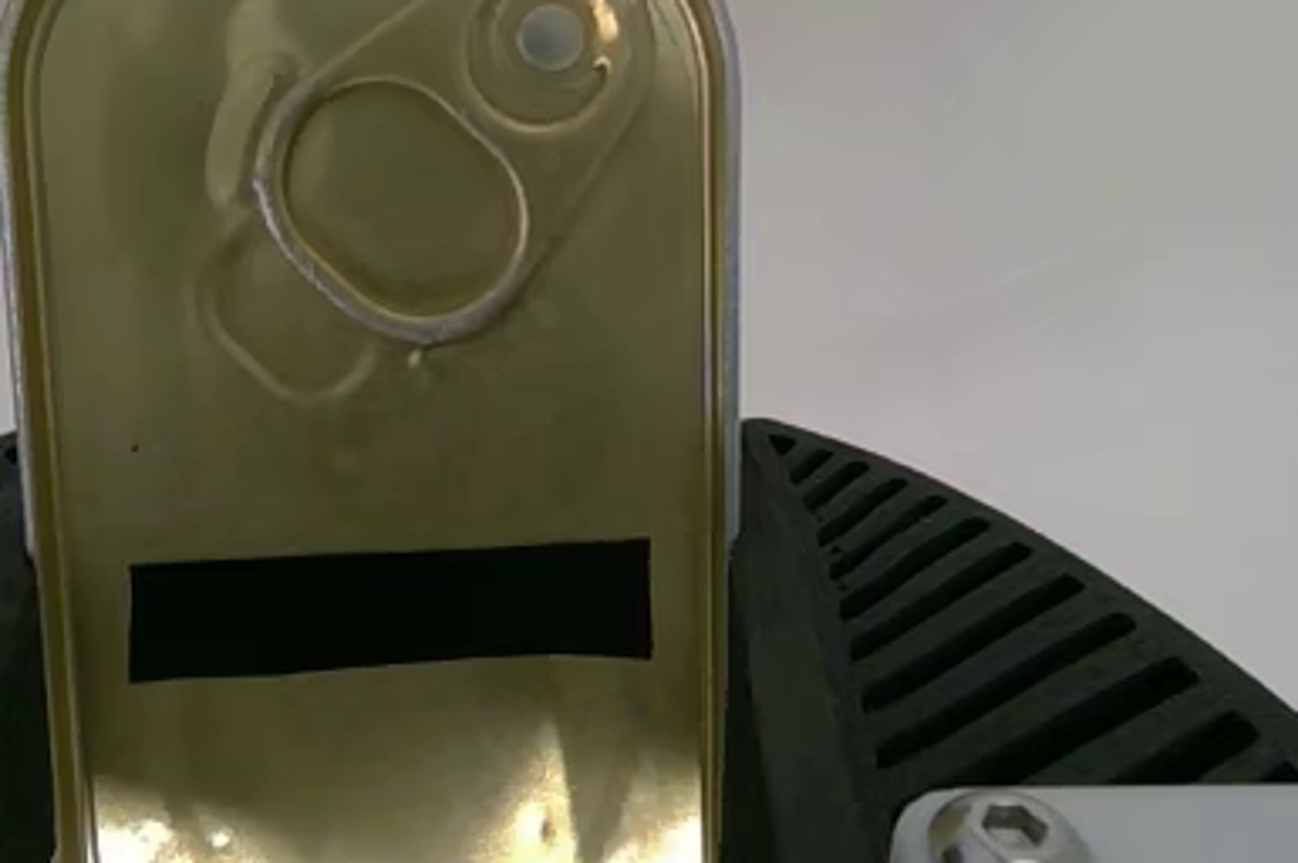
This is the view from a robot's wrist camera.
Q: If I poke the SPAM tin at column 389, row 439 on its left side, will it slide toward the centre of the photo?
A: yes
Q: If both were moved onto an empty tray, which would take up more of its surface, the SPAM tin at column 389, row 439 or the black strip?
A: the SPAM tin
Q: To tow the black strip closer to the centre of the photo, which side of it should the rope be tied to, right or left?
A: right
Q: If a hook dragged the black strip horizontally until it lined up with the picture's centre, would it move left or right?
A: right
Q: When resizing the outline of the SPAM tin at column 389, row 439 to match the black strip, would a scale factor above 1 be an error?
A: yes
